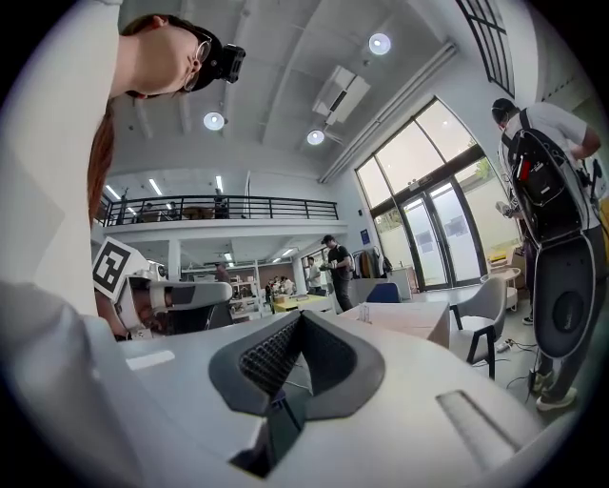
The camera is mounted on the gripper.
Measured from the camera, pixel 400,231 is 370.3 cm away.
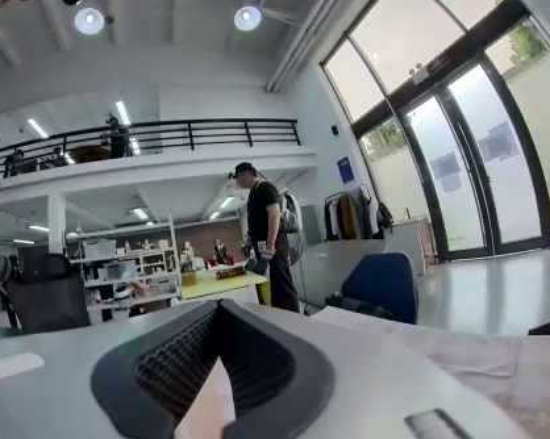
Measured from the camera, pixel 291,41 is 390.8 cm away.
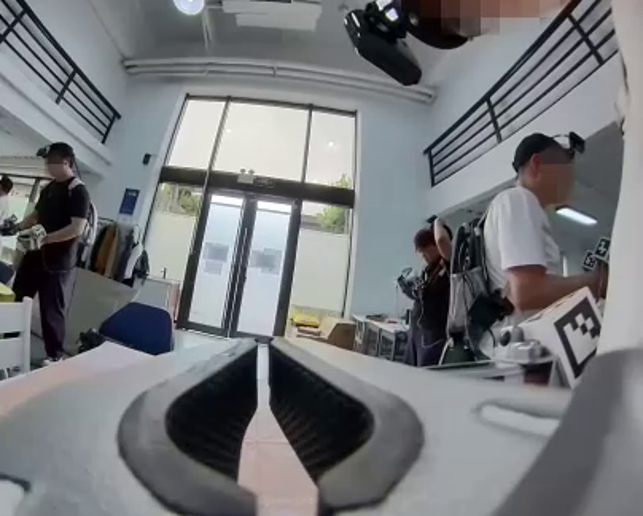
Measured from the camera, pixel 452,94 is 353.5 cm away.
